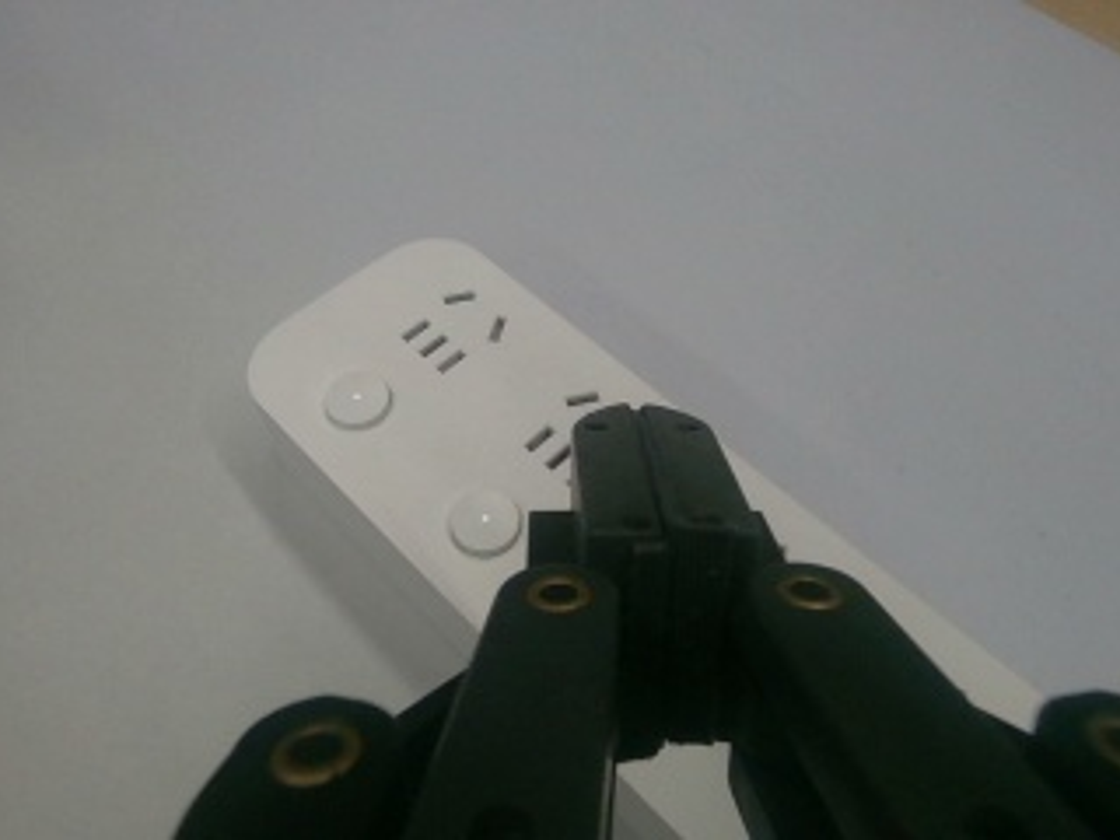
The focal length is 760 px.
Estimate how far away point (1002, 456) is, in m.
0.210
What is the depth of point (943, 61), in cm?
30.9
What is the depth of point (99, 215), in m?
0.243
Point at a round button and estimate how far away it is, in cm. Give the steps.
Pixel: (484, 516)
Edge pixels: (484, 491), (484, 558)
Size in the image = 558 - 491 = 67 px
Actual size ≈ 1.4 cm
Distance from the camera = focal length × actual size / size in the image = 760 × 1.4 / 67 = 15.9 cm
